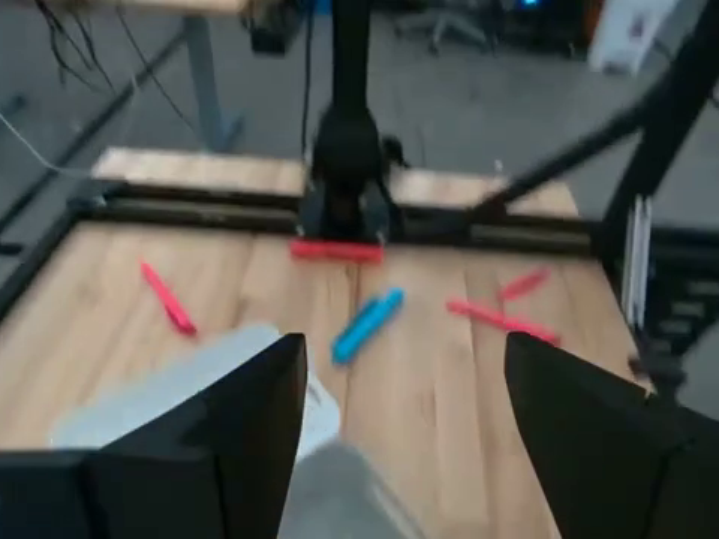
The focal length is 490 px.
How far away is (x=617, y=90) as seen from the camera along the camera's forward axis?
3.213 m

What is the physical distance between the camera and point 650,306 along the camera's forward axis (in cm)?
69.1

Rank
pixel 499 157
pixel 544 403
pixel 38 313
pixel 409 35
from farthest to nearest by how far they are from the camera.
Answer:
pixel 409 35, pixel 499 157, pixel 38 313, pixel 544 403

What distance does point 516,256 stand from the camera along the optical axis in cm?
66.4

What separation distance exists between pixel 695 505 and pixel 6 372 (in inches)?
23.77

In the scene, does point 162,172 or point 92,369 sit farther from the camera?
point 162,172

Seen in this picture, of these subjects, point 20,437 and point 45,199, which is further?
point 45,199

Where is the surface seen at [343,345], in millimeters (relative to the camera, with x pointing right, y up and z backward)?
(-17, -82, -526)

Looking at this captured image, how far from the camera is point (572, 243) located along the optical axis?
670 mm

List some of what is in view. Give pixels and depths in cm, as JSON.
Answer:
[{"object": "loose blue marker", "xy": [366, 325], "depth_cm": 54.6}]

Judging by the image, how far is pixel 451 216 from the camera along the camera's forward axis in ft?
2.171

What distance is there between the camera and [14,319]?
1.790 ft

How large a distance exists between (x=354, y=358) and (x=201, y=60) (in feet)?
6.283

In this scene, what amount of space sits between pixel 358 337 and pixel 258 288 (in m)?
0.148

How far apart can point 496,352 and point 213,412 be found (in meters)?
0.514

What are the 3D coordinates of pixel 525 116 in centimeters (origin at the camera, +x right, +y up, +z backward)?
(98.3, 91.1, -286.3)

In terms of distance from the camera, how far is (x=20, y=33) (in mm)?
3260

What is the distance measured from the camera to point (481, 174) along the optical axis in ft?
7.837
